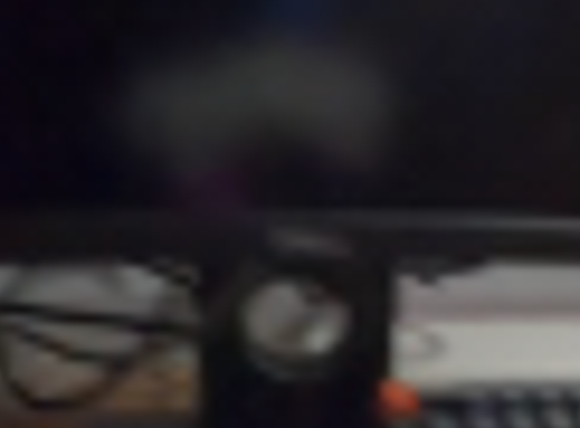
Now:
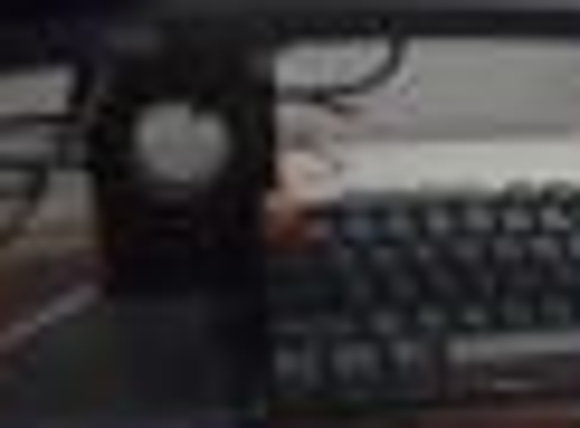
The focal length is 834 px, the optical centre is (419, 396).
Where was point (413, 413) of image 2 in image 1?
out of view
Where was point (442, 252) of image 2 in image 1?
out of view
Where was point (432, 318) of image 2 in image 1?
out of view
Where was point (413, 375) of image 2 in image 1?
out of view
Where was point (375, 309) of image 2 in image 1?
out of view
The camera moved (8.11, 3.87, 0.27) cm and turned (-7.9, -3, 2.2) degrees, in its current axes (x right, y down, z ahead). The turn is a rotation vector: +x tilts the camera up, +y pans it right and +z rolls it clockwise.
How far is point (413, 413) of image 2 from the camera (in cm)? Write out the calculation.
Same point in image 1: out of view, so can't triangulate
Depth by eye ≈ 36.7 cm
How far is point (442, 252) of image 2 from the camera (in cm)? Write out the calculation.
Same point in image 1: out of view, so can't triangulate
Depth by eye ≈ 39.8 cm
